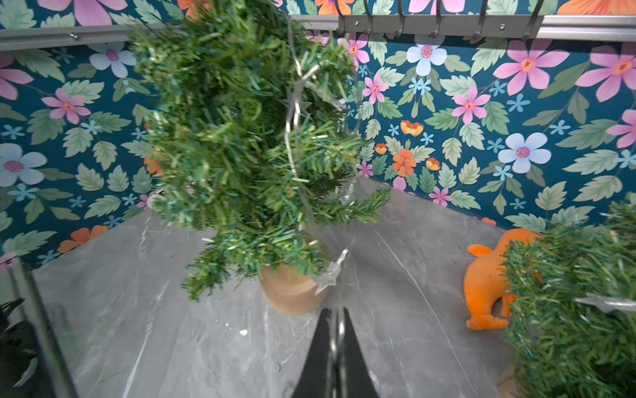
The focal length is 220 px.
Q: Estimate the camera's range to the point at <323, 376>. (in centimeters)
A: 6 cm
Q: What's the depth of the point at <108, 375> in this frame (centimeters)?
A: 35 cm
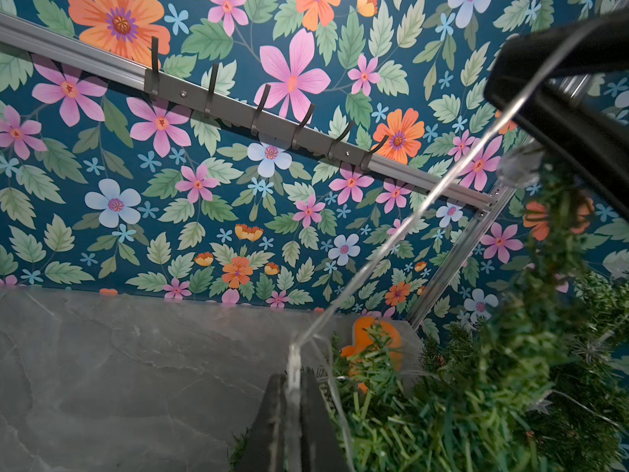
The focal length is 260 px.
Q: Estimate the camera's range to the point at <217, 456>. (in centimeters)
A: 36 cm
Q: What's the depth of the point at <143, 91> in this frame (centimeters)?
A: 37 cm
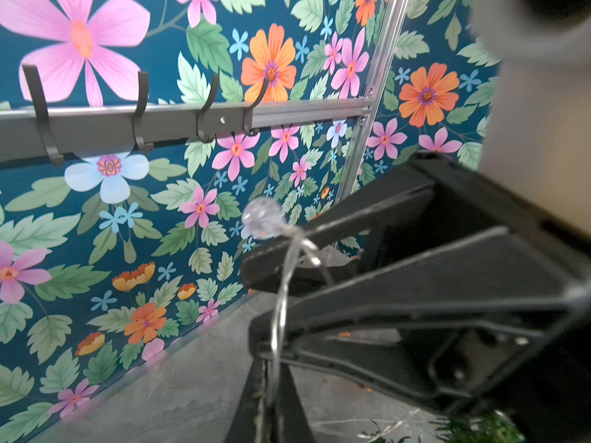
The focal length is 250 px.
Q: Estimate the camera's range to the point at <382, 149>. (in centimeters)
A: 68 cm
Q: What's the depth of the point at <115, 113> in this frame (centimeters)?
A: 23 cm
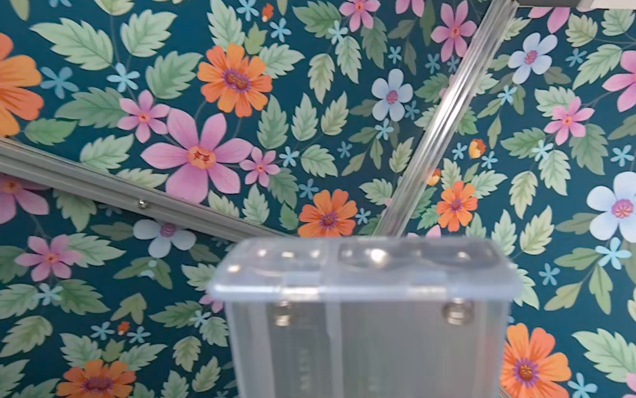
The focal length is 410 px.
Q: Estimate the camera's range to the point at <277, 277>. (in centimeters)
A: 7 cm
Q: What's the depth of the point at <246, 245> in this frame (centimeters)?
A: 8 cm
